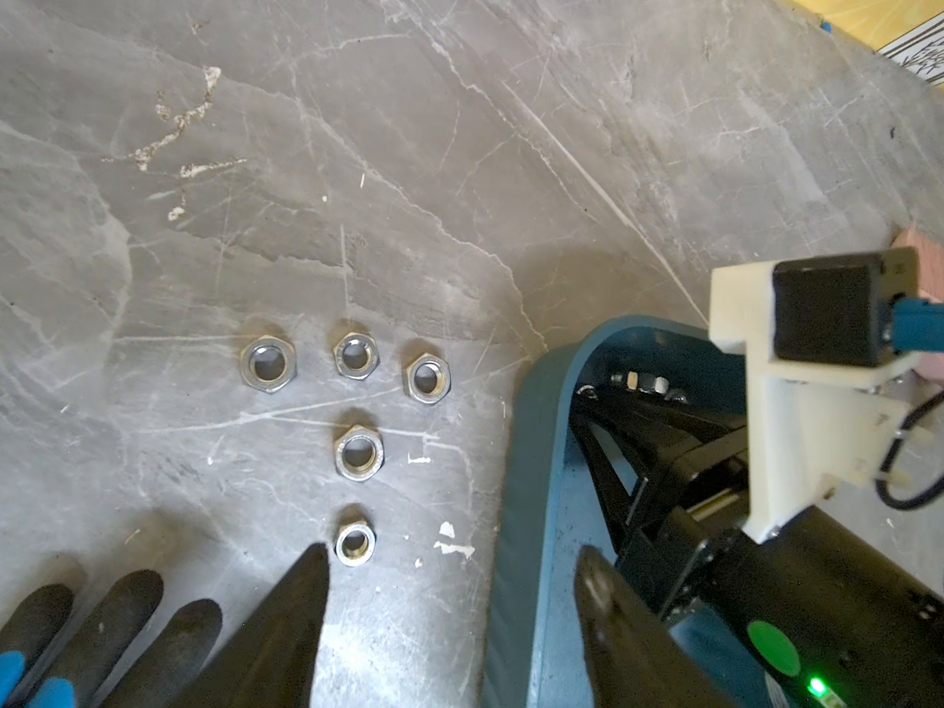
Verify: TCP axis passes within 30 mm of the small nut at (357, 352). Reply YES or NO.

NO

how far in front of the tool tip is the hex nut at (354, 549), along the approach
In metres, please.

~0.071 m

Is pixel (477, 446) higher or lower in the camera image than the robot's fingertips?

higher

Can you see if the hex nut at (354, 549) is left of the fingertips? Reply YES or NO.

YES

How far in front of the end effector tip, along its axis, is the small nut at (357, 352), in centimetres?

~12.0 cm

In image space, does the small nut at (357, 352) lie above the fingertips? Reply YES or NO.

YES

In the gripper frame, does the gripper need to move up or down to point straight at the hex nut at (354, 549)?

down

